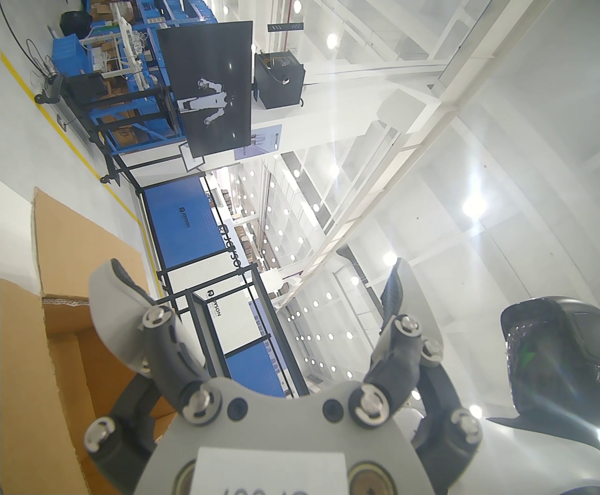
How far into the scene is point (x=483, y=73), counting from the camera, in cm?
342 centimetres
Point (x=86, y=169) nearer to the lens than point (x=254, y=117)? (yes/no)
yes
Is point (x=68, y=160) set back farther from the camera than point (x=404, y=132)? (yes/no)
no
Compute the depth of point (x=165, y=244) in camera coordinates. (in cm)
334 centimetres
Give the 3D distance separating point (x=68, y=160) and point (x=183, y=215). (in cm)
174 centimetres
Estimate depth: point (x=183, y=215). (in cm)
353 centimetres
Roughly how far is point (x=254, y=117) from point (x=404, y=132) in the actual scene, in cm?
268 centimetres
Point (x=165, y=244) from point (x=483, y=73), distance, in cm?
591 centimetres
